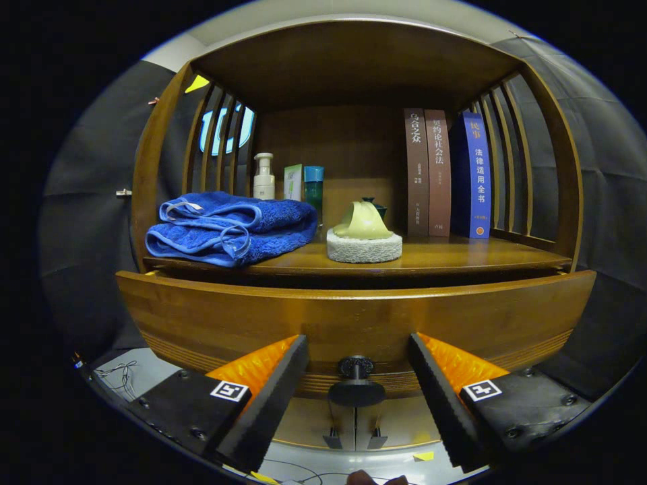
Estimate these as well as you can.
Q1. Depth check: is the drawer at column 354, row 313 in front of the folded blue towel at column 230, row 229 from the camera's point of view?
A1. Yes.

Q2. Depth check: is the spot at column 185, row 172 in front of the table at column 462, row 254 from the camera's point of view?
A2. No.

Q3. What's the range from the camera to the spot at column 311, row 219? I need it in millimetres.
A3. 323mm.

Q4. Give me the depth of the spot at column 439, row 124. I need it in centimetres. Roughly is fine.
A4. I'd say 30cm.

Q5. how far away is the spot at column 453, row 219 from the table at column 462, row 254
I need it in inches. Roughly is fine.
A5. My estimate is 8in.

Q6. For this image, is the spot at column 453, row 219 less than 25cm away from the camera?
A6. No.

